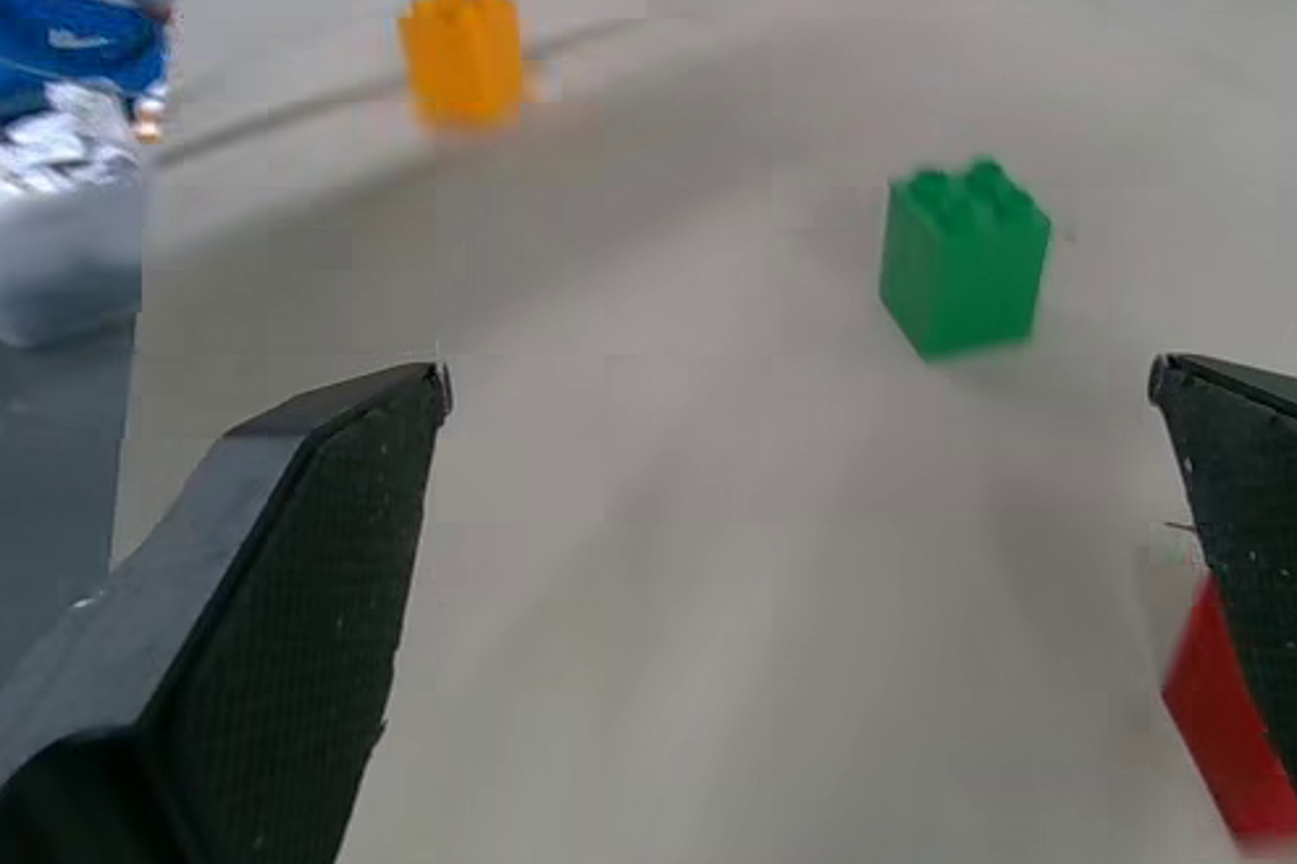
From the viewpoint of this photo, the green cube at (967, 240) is 25.3cm away.
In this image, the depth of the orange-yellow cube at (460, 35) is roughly 35.9cm.
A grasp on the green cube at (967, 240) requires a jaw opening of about 4.1cm.
